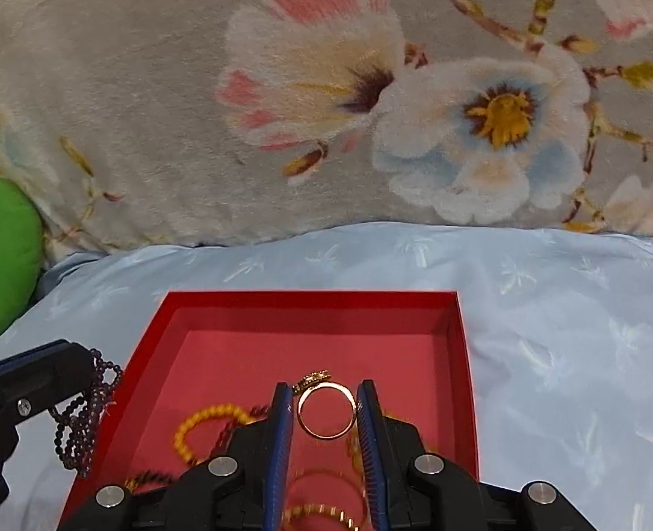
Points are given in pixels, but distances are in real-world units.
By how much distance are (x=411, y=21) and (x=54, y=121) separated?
40.1 centimetres

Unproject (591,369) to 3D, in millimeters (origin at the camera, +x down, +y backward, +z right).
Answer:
(76, -233, 211)

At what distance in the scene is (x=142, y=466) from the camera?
0.725 ft

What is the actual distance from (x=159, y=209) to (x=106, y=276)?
4.19 inches

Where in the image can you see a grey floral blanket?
(144, 78)

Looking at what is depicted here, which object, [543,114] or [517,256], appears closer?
[543,114]

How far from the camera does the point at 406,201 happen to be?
1.284 feet

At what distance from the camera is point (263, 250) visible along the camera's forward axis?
0.412 meters

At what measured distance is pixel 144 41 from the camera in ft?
0.897

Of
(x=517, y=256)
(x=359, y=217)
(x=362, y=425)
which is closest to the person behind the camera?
(x=362, y=425)

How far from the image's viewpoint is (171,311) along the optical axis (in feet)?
0.994

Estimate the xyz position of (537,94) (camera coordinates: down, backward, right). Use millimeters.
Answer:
(-156, -268, 185)

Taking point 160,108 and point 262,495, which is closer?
point 262,495

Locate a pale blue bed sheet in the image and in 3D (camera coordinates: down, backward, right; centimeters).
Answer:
(623, 380), at (8.4, -21.8, 24.0)

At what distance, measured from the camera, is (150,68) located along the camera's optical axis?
0.969 ft

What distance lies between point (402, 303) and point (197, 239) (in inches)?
11.93

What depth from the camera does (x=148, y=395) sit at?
261 mm

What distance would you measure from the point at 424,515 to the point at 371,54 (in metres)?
0.313

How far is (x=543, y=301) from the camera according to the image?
27.2cm
